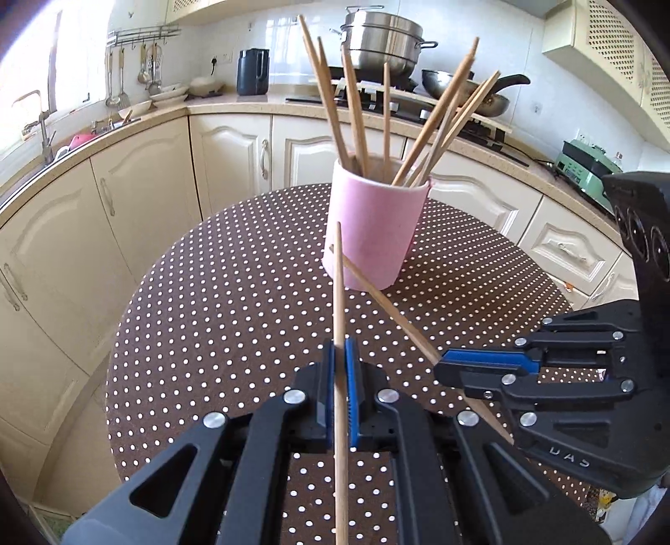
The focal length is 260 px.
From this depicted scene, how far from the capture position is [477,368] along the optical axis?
4.48 inches

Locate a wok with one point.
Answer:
[468, 88]

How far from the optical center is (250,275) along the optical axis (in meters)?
0.244

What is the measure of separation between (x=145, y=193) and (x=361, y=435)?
99.5cm

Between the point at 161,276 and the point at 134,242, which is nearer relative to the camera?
the point at 161,276

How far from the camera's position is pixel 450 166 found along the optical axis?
572mm

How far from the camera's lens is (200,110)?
2.244ft

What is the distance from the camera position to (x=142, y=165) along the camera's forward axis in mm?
628

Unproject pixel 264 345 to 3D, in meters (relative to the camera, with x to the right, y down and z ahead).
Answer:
(-0.058, 0.051, 0.193)

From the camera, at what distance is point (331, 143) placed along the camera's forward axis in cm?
65.3

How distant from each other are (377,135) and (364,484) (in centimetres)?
69.3

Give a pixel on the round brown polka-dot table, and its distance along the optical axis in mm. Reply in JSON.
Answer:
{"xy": [210, 319], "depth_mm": 203}

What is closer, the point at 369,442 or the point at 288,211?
the point at 369,442

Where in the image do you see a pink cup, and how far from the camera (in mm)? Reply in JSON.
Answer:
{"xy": [373, 226], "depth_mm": 194}

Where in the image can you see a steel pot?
[381, 38]

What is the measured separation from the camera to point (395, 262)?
0.229 meters

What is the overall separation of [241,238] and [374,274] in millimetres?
159

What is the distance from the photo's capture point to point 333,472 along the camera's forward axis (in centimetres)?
13.3

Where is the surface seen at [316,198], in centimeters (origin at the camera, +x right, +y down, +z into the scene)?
(-3.0, -12.1, 36.9)

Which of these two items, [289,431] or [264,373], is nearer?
[289,431]

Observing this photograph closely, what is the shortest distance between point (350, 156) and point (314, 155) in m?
0.552

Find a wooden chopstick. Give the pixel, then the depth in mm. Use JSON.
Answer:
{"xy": [339, 289], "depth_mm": 152}
